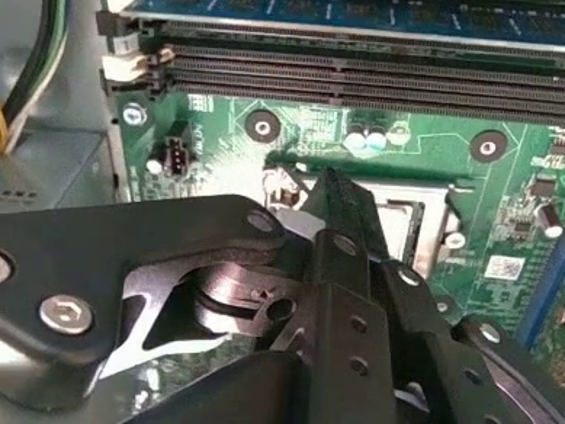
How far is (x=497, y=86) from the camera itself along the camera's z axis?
0.573ft

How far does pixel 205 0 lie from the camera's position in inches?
6.03

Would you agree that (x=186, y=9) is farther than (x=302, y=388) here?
Yes

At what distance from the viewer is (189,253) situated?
3.93 inches

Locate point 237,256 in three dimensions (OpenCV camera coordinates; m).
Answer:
(-0.008, 0.008, 0.110)

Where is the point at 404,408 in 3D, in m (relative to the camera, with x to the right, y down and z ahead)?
(0.020, 0.032, 0.091)

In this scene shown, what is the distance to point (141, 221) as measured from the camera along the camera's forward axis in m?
0.100

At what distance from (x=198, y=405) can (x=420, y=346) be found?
45 millimetres

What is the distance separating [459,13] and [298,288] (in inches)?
3.52

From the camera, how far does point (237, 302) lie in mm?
116

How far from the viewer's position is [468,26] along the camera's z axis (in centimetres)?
14.6

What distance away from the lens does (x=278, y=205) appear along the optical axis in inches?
8.23

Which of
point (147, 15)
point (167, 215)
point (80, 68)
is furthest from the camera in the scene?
point (80, 68)

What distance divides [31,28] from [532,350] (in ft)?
0.730

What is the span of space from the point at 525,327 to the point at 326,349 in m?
0.176

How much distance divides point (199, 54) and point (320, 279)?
0.099 m

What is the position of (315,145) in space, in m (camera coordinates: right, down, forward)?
(0.012, -0.023, 0.200)

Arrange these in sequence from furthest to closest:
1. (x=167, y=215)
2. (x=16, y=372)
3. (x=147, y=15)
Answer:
(x=147, y=15), (x=167, y=215), (x=16, y=372)

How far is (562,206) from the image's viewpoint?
0.203 metres

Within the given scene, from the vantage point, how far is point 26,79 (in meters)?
0.183

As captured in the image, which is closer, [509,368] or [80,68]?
[509,368]

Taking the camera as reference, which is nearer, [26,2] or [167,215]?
[167,215]
